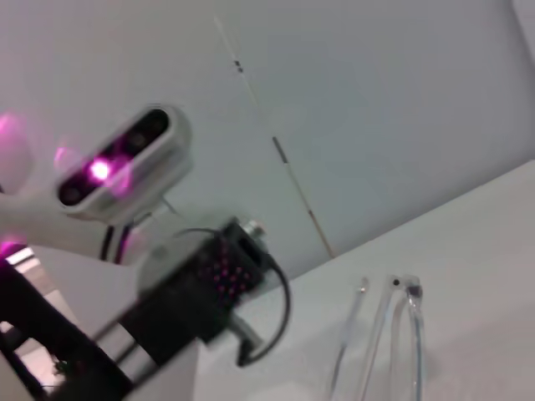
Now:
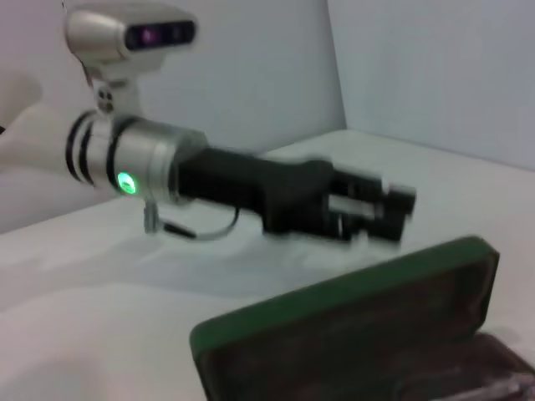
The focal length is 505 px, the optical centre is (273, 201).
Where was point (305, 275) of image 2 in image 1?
out of view
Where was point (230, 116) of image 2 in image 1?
[426, 161]
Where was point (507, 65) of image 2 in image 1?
out of view
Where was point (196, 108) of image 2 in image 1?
[389, 161]
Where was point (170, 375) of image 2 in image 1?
out of view
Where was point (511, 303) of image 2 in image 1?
out of view
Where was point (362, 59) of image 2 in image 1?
out of view
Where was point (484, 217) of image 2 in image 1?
out of view
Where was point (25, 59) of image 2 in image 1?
[231, 154]
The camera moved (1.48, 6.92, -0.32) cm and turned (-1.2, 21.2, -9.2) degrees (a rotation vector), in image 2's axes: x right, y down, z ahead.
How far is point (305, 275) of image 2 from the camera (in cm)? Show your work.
In image 1: out of view, so can't triangulate
Depth ≈ 43.0 cm
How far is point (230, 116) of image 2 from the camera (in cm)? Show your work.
In image 1: (426, 161)
Lens distortion: small
With the camera's turn undone = (426, 161) rotated by (1.2, -21.2, 9.2) degrees = (241, 161)
Parallax in y = 161 − 116 = 45 px
Pixels from centre = 161 − 201 = -40 px
Depth = (focal length × move down − pixels from centre × move ahead) / parallax = (505 × 6.92 − (-40) × (-0.32)) / 45 = (3494.6 − 12.8) / 45 = 3481.8 / 45 = 77.4 cm
